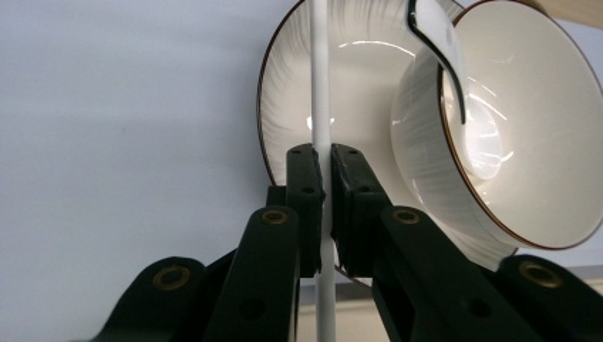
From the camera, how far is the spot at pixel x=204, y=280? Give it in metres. The spot at pixel x=204, y=280 has a depth from the camera of 0.060 m.
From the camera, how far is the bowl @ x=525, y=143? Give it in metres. The bowl @ x=525, y=143 has a depth from the camera of 0.175 m.
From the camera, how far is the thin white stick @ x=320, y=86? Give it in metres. The thin white stick @ x=320, y=86 has a depth from the camera of 0.115 m.
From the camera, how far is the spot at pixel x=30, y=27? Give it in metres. The spot at pixel x=30, y=27 has a depth from the camera of 0.140 m.
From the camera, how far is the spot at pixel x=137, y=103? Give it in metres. The spot at pixel x=137, y=103 has a depth from the camera of 0.151 m.
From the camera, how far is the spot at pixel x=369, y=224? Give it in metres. The spot at pixel x=369, y=224 has a depth from the camera of 0.079 m.
